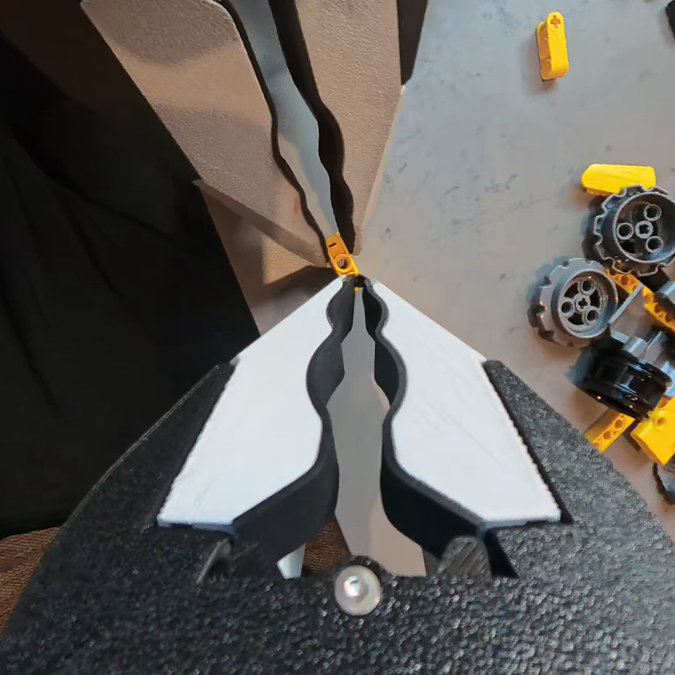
I need the actual distance from the surface at (449, 75) to the surface at (432, 107), not the on-screen one. Report lengths in cm. 1.5 centimetres
I need the actual distance from the surface at (542, 388) to the surface at (156, 285), not the on-screen one. Report lengths in cm. 22.2 centimetres
I need the actual distance from the surface at (256, 195) to the surface at (64, 307), not the on-screen one. Report lengths in cm. 17.7 centimetres
Tell me how far into the scene the surface at (256, 195) sits, measured from the camera. Report lengths in cm. 11.7 centimetres
Tell me the distance between the camera and the surface at (542, 388). Report lengths in cm. 19.1 centimetres
In this image, which is closer: the surface at (553, 254) or the surface at (156, 285)? the surface at (553, 254)
ok so the surface at (64, 307) and the surface at (432, 107), which one is further away from the camera in this shot the surface at (64, 307)
